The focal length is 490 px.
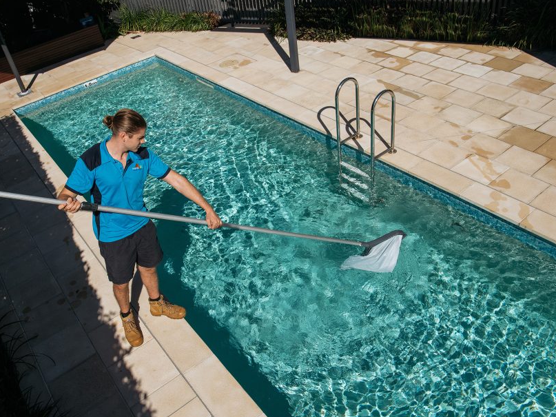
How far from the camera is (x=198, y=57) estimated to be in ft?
38.0

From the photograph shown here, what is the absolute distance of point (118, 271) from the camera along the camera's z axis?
14.5ft

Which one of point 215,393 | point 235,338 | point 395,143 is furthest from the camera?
point 395,143

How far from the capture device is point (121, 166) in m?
4.07

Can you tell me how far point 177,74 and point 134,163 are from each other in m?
7.77

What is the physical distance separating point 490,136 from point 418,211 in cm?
183

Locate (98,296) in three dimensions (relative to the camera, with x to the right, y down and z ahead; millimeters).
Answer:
(-2072, 1008, 5513)

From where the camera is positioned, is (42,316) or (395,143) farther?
(395,143)

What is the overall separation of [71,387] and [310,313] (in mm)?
2543

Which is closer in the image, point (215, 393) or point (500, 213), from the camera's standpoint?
point (215, 393)

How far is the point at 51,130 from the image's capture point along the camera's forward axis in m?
9.88

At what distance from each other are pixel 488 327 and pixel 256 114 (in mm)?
5584

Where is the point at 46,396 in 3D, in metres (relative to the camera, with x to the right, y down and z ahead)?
(-2.18, 1.77, 4.49)

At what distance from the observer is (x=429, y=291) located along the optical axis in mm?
5487

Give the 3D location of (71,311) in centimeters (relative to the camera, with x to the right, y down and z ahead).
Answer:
(-232, 116, 537)

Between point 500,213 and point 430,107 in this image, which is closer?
point 500,213

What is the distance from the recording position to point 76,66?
12.3m

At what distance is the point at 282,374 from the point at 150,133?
5.91 m

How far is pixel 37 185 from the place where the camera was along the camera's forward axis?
25.1 feet

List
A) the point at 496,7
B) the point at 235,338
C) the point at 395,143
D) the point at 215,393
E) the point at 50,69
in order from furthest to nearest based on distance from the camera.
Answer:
the point at 50,69 → the point at 496,7 → the point at 395,143 → the point at 235,338 → the point at 215,393

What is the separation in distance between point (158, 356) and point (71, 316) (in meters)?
1.25

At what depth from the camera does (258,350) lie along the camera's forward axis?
516cm

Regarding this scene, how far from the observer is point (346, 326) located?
207 inches
